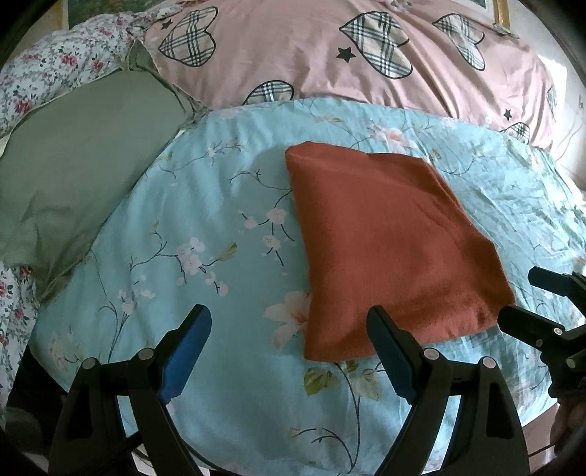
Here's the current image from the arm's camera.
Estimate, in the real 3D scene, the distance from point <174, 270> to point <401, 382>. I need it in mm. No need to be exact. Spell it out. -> two hundred sixty millimetres
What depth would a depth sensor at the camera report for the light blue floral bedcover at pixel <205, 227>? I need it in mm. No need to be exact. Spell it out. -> two hundred ninety-four millimetres
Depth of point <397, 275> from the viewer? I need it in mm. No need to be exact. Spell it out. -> one hundred ninety-four millimetres
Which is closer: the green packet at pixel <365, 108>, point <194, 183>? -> not in this picture
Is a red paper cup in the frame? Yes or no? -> no
